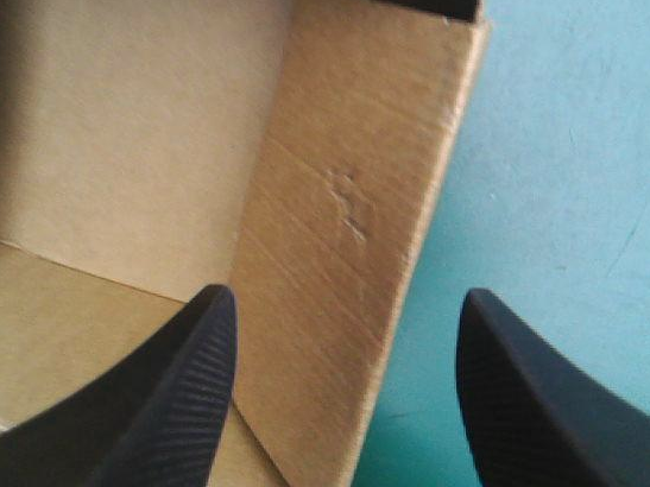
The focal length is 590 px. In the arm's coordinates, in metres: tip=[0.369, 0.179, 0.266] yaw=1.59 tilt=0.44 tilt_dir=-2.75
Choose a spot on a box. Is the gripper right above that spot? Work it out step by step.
Box: pixel (223, 103)
Spot straight below the gripper: (399, 254)
Gap right in the picture ≈ -0.090 m
Gap up in the picture ≈ 0.074 m
Picture right, in the arm's axes = (cos(yaw), sin(yaw)) = (cos(1.59), sin(1.59)) = (-0.019, 1.000)
Picture up, in the arm's axes = (-sin(yaw), cos(yaw)) = (-1.000, -0.019)
Move = gap right × picture right + gap up × picture up = -0.090 × (-0.019, 1.000) + 0.074 × (-1.000, -0.019) = (-0.072, -0.091) m
Goal = tip + move = (0.369, 0.179) + (-0.072, -0.091) = (0.297, 0.088) m
Distance to move = √((-0.072)² + (-0.091)²) = 0.116 m
Lined up (within 0.02 m)? 0.116 ≥ 0.02, so no
